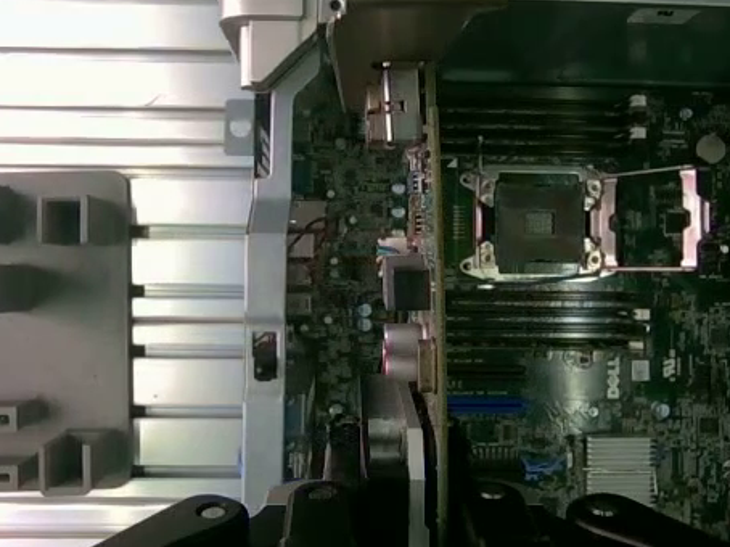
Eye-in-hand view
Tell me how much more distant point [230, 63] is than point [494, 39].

10.1 cm.

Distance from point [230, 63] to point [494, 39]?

18.8 cm.

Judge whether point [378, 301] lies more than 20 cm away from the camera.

Yes.

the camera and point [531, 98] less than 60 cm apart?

Yes.

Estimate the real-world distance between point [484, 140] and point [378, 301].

12.4 cm.

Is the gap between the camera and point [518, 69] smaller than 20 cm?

No.

